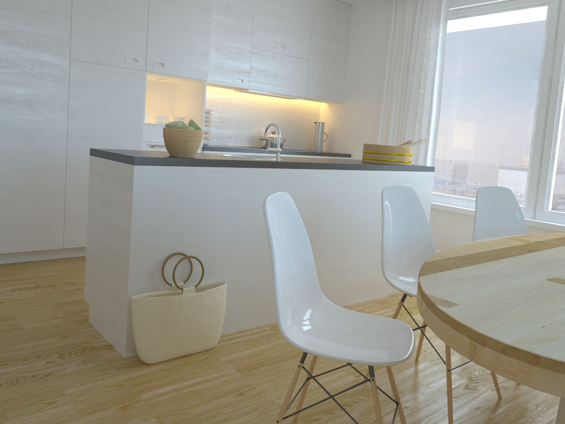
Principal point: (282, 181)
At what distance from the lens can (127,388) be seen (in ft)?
6.66

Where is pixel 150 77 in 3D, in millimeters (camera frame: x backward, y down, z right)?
(-4430, -944, -1194)

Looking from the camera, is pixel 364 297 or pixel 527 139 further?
pixel 527 139

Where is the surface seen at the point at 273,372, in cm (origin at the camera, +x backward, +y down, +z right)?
(-227, 89, -4)

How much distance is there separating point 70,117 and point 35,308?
1535 mm

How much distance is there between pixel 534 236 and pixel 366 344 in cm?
114

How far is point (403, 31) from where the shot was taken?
16.8 feet

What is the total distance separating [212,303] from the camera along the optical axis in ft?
7.91

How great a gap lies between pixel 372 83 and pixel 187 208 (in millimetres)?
3670

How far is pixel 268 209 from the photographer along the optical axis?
1550 millimetres

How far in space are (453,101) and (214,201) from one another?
325 cm

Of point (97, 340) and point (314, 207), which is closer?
point (97, 340)

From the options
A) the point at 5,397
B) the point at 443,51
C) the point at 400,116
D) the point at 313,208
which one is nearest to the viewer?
the point at 5,397

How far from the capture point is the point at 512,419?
6.62 feet

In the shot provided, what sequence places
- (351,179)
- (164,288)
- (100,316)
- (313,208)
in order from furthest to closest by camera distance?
(351,179), (313,208), (100,316), (164,288)

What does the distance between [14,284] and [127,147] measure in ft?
4.46

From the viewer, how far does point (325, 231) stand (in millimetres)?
3066

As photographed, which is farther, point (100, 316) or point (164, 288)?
point (100, 316)

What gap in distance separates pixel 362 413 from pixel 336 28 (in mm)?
4595

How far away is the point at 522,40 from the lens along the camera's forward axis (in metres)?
4.35

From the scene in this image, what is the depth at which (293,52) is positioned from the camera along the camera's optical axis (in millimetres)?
5305

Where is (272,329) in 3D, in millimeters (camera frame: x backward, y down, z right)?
(-2775, 841, -58)

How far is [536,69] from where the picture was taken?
425 cm
